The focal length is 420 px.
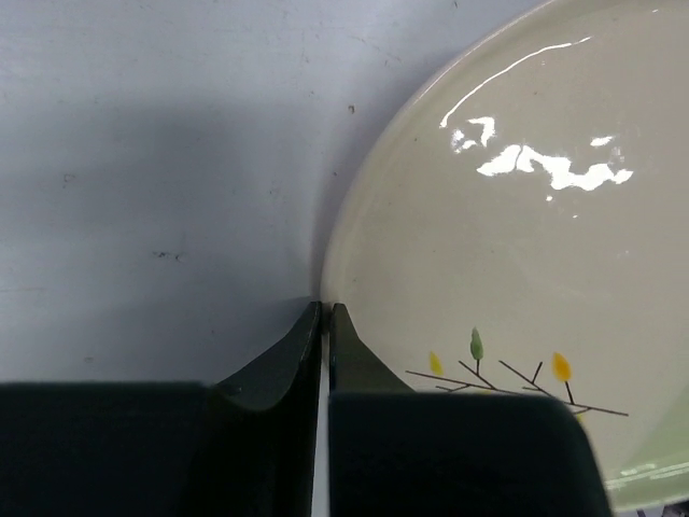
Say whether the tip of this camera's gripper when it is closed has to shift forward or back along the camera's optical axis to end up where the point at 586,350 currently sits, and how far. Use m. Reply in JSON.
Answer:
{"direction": "forward", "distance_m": 0.034}

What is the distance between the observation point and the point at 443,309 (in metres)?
0.16

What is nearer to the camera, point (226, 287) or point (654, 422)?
point (226, 287)

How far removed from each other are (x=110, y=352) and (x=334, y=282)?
7.1 centimetres

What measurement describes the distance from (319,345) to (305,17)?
9.5 cm

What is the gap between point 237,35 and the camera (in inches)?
4.48

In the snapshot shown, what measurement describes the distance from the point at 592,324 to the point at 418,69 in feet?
0.42

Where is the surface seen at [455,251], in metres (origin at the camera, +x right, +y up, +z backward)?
(0.042, 0.004, -0.155)

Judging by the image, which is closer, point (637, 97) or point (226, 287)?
point (226, 287)

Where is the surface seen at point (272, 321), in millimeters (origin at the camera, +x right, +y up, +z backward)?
(-23, -20, -141)

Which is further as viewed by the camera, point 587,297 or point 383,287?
point 587,297

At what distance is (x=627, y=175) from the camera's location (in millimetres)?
163

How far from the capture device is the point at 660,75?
0.503 feet

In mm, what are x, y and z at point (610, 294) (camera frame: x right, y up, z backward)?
(113, -14, -177)

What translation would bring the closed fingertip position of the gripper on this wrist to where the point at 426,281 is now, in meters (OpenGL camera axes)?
(0.037, 0.010, -0.006)

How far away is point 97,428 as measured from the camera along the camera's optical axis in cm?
3.3

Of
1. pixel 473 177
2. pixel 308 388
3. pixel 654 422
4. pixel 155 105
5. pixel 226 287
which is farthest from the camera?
pixel 654 422

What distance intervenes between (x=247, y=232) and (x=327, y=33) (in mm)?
66

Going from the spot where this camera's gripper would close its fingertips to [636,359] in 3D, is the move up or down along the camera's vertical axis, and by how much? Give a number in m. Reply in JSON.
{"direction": "down", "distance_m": 0.027}

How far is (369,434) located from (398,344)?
0.13m

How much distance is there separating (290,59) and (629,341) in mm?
184

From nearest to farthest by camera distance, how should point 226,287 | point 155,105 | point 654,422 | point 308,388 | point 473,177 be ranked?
point 308,388 → point 155,105 → point 226,287 → point 473,177 → point 654,422

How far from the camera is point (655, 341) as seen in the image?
0.19 metres

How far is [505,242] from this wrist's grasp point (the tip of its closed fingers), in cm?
7.3

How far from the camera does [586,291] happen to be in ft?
0.57

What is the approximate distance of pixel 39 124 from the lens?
9.3 cm

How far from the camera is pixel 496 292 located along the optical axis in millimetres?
164
